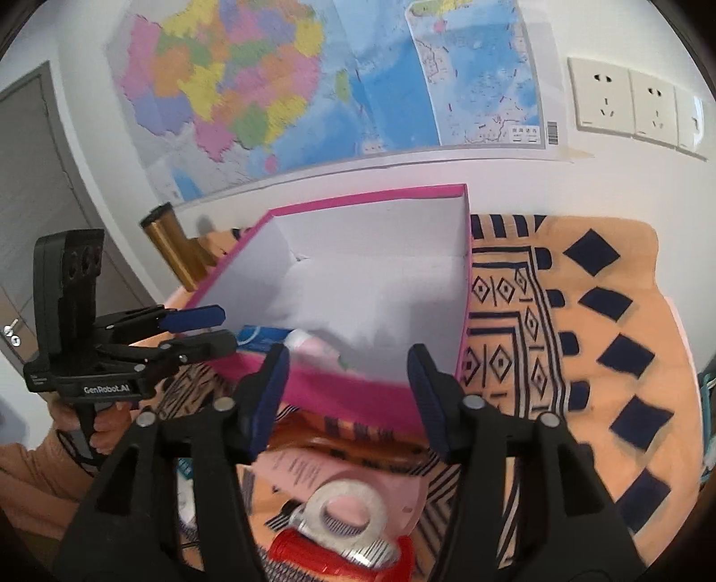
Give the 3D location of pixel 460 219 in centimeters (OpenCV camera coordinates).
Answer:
(13.6, -7.4, 30.6)

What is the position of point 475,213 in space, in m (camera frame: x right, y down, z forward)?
(0.169, -0.089, 0.327)

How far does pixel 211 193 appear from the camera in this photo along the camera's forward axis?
1.777ft

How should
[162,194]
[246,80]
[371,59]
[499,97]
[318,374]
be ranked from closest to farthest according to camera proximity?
[318,374] < [499,97] < [371,59] < [246,80] < [162,194]

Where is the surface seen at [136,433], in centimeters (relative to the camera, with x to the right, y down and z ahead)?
(-5.5, 4.0, 4.8)

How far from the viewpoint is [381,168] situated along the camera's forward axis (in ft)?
1.152

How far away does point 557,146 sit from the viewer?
21.8 cm

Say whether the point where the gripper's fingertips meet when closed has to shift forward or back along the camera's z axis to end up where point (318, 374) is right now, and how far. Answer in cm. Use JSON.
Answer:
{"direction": "forward", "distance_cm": 3.2}

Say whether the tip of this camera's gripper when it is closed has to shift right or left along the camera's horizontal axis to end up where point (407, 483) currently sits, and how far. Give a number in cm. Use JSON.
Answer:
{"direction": "right", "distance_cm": 4.5}

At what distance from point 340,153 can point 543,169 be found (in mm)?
272

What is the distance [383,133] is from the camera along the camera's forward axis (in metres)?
0.313

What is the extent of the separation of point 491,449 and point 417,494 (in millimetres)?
163

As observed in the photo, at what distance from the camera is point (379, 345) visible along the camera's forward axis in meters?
0.290

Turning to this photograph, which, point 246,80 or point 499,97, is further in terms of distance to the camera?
point 246,80

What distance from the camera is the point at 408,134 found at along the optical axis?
301 millimetres

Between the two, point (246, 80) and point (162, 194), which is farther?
point (162, 194)

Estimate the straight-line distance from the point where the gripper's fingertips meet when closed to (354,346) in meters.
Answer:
0.174

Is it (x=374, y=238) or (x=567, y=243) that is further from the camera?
(x=374, y=238)

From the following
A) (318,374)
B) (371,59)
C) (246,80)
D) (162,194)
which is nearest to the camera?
(318,374)

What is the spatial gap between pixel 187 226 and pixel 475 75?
2.503 ft

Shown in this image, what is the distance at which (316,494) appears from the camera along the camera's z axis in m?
0.158

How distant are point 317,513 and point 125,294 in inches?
59.87

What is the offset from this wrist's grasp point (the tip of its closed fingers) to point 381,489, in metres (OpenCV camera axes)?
(0.025, 0.123, 0.036)

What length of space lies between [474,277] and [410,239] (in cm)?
9.9

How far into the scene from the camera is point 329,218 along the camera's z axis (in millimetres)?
379

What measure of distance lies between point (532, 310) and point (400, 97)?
290 mm

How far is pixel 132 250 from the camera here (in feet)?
3.691
